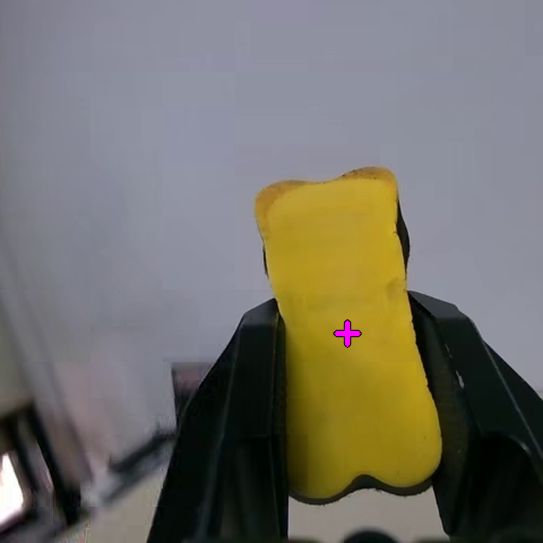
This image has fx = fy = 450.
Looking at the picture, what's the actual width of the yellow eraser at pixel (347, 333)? 0.023m.
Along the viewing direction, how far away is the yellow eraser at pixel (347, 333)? 0.077m.
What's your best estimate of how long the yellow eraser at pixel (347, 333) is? 0.055m.
